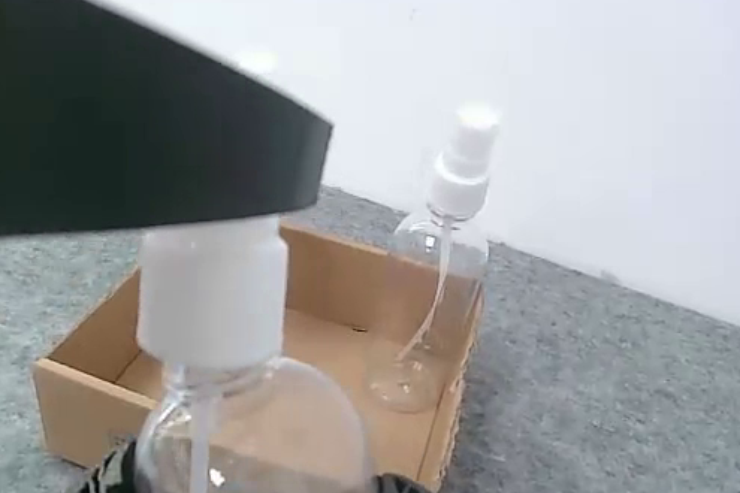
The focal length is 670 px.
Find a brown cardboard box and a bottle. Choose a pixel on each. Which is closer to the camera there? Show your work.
Brown cardboard box: at (97, 386), depth ~ 25.1 cm
Bottle: at (437, 247), depth ~ 28.7 cm
Depths: 25.1 < 28.7
Answer: brown cardboard box
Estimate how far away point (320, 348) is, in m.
0.363
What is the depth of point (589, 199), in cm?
43.4
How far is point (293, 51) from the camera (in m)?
0.477
